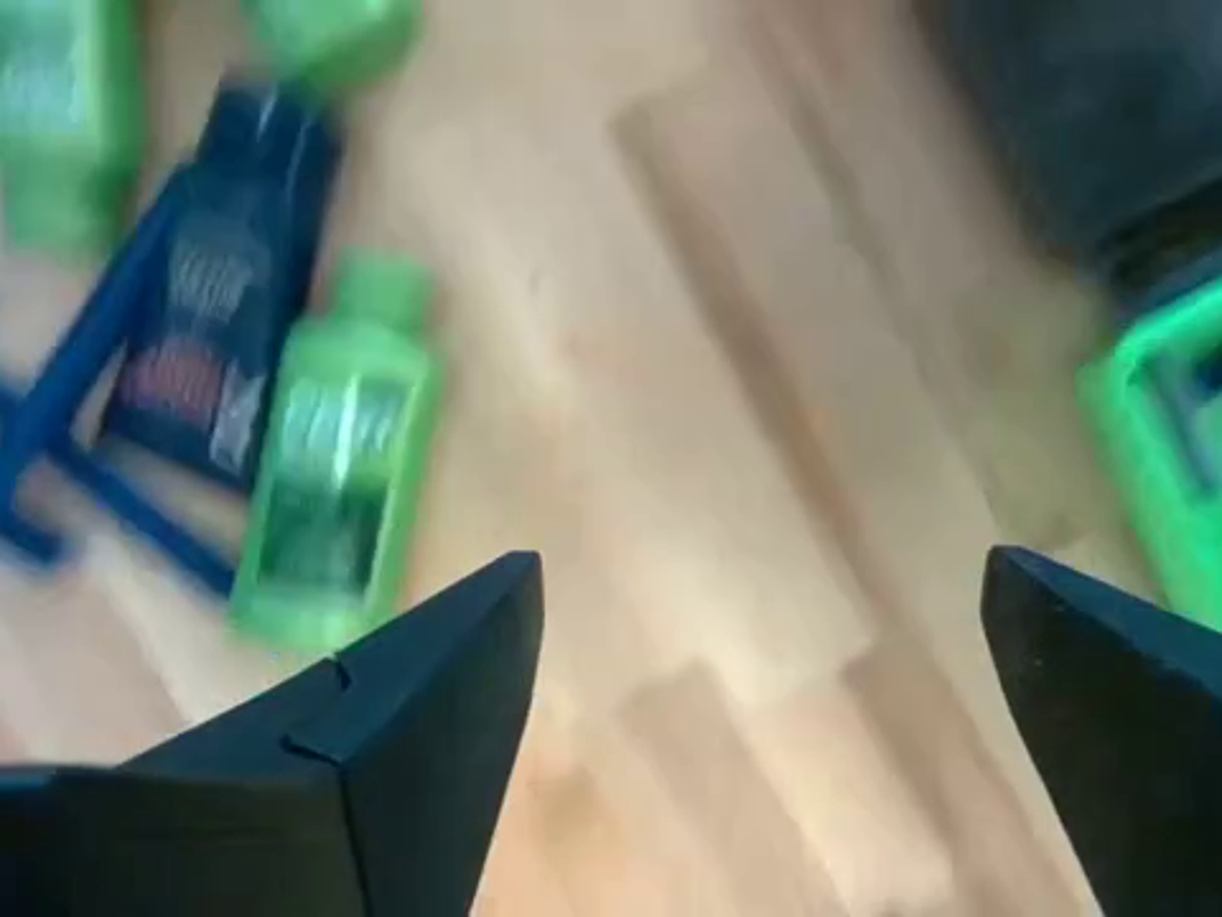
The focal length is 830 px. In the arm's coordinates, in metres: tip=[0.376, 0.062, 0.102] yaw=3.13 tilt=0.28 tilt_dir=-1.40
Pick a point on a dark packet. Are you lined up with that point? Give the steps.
Dark packet: pixel (212, 291)
Spot straight below the gripper: (767, 495)
Error right in the picture ≈ -0.137 m
Error up in the picture ≈ 0.052 m
Picture right, in the arm's axes = (cos(yaw), sin(yaw)) = (cos(3.13), sin(3.13)) = (-1.000, 0.012)
Picture up, in the arm's axes = (-sin(yaw), cos(yaw)) = (-0.012, -1.000)
Move = error right · picture right + error up · picture up = -0.137 · (-1.000, 0.012) + 0.052 · (-0.012, -1.000) = (0.136, -0.054) m
Goal = tip + move = (0.376, 0.062) + (0.136, -0.054) = (0.512, 0.008) m
Distance to move = √(0.136² + (-0.054)²) = 0.146 m
Lined up (within 0.02 m)? 0.146 ≥ 0.02, so no
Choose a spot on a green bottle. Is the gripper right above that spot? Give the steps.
Green bottle: pixel (339, 469)
Spot straight below the gripper: (767, 495)
Error right in the picture ≈ -0.103 m
Error up in the picture ≈ 0.009 m
Picture right, in the arm's axes = (cos(yaw), sin(yaw)) = (cos(3.13), sin(3.13)) = (-1.000, 0.012)
Picture up, in the arm's axes = (-sin(yaw), cos(yaw)) = (-0.012, -1.000)
Move = error right · picture right + error up · picture up = -0.103 · (-1.000, 0.012) + 0.009 · (-0.012, -1.000) = (0.103, -0.010) m
Goal = tip + move = (0.376, 0.062) + (0.103, -0.010) = (0.479, 0.052) m
Distance to move = √(0.103² + (-0.010)²) = 0.103 m
Lined up (within 0.02 m)? 0.103 ≥ 0.02, so no
